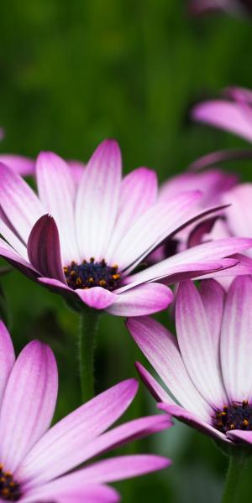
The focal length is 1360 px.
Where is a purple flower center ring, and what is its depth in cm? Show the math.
Pixel: (92, 275)
Opposite edges: (64, 273), (120, 276)
Apparent span = √((120 − 64)² + (276 − 273)²) = 56 px
Physical span ≈ 1.3 cm
Depth = focal length × physical span ÷ apparent span = 1360 × 1.3 ÷ 56 = 31.6 cm
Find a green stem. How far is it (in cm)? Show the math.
Pixel: (87, 351)
Opposite edges: (86, 401), (88, 309)
Apparent span = √((88 − 86)² + (401 − 309)²) = 92 px
Physical span ≈ 2.0 cm
Depth = focal length × physical span ÷ apparent span = 1360 × 2.0 ÷ 92 = 29.6 cm
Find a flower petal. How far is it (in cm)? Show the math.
Pixel: (102, 444)
Opposite edges: (36, 479), (167, 417)
Apparent span = √((167 − 36)² + (479 − 417)²) = 145 px
Physical span ≈ 2.7 cm
Depth = focal length × physical span ÷ apparent span = 1360 × 2.7 ÷ 145 = 25.3 cm
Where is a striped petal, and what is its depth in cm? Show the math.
Pixel: (98, 200)
Opposite edges: (88, 259), (108, 140)
Apparent span = √((108 − 88)² + (259 − 140)²) = 121 px
Physical span ≈ 3.0 cm
Depth = focal length × physical span ÷ apparent span = 1360 × 3.0 ÷ 121 = 33.7 cm
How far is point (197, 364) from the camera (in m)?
0.292
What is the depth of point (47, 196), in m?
0.327
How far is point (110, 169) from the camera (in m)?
0.332
